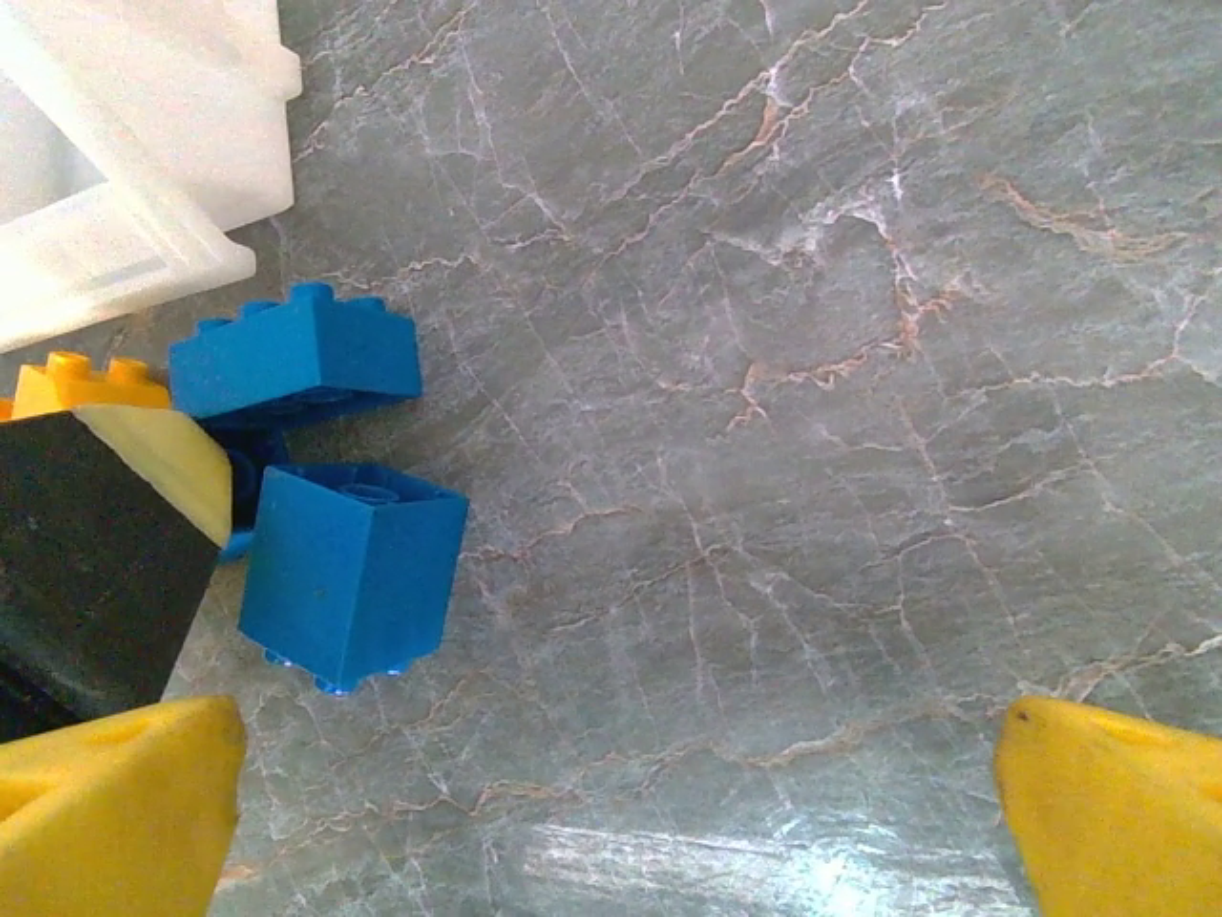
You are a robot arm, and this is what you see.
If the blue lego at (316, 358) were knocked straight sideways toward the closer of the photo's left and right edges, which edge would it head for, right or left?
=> left
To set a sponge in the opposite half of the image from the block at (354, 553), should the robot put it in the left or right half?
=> right
